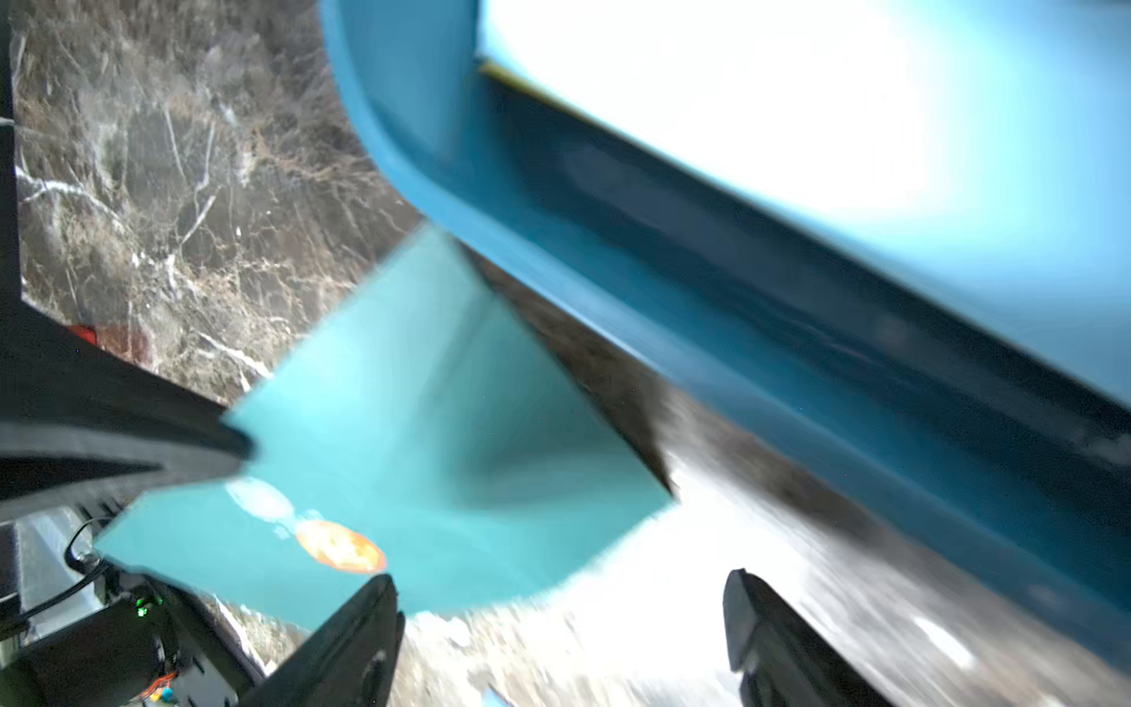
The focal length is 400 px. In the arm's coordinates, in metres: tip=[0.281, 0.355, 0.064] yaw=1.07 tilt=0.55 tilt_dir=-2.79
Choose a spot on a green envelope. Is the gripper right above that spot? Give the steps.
Green envelope: pixel (339, 504)
Spot straight below the gripper: (613, 512)
Error right in the picture ≈ -0.072 m
Error up in the picture ≈ 0.007 m
Picture right, in the arm's axes = (cos(yaw), sin(yaw)) = (cos(1.07), sin(1.07)) = (0.480, 0.877)
Picture up, in the arm's axes = (-sin(yaw), cos(yaw)) = (-0.877, 0.480)
Move = error right × picture right + error up × picture up = -0.072 × (0.480, 0.877) + 0.007 × (-0.877, 0.480) = (-0.041, -0.060) m
Target = tip + move = (0.281, 0.355) + (-0.041, -0.060) = (0.240, 0.295) m
Length of the move = √((-0.041)² + (-0.060)²) = 0.073 m
Lined up (within 0.02 m)? 0.073 ≥ 0.02, so no
